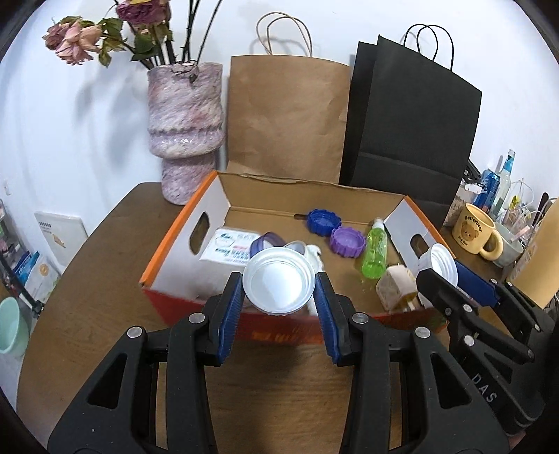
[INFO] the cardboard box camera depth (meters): 0.178
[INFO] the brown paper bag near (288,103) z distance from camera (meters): 0.305
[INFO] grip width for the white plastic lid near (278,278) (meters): 0.038
